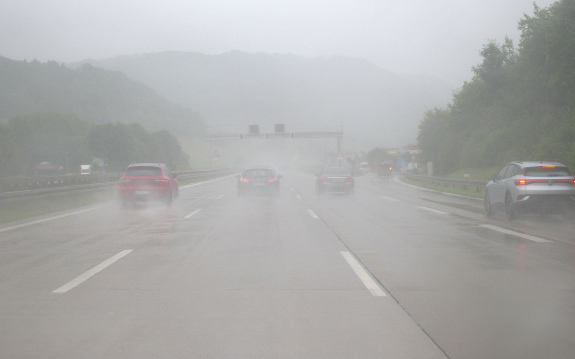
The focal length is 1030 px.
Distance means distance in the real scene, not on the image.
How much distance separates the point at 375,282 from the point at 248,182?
92.2 feet

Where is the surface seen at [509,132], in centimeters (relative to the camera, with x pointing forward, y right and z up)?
(7502, 1638, 312)

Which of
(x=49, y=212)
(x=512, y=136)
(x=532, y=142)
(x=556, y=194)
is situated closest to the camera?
(x=556, y=194)

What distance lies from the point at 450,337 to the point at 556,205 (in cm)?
1740

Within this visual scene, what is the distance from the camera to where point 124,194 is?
1393 inches

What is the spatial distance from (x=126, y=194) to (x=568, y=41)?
123 ft

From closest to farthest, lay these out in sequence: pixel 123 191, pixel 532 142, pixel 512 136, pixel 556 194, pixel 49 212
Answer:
pixel 556 194 → pixel 49 212 → pixel 123 191 → pixel 532 142 → pixel 512 136

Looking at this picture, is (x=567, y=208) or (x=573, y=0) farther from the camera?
(x=573, y=0)

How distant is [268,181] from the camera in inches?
1632

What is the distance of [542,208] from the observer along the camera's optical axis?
26.0 m

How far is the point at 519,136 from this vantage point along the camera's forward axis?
7430cm

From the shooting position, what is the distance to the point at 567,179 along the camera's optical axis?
84.7 feet

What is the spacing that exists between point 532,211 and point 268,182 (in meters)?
16.7

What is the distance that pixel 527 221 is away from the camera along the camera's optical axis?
85.2ft

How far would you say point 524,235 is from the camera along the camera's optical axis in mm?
22430

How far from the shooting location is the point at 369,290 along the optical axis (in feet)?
41.4

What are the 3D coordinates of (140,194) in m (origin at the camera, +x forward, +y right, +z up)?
(35.20, -4.97, -0.64)

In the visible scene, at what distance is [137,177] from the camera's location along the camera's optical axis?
116 feet

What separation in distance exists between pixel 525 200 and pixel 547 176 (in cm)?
84

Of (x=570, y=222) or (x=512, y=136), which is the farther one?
(x=512, y=136)

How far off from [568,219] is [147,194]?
15.1m

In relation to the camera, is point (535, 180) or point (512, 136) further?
point (512, 136)

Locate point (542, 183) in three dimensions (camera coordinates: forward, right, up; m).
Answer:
(25.89, 6.48, -0.19)
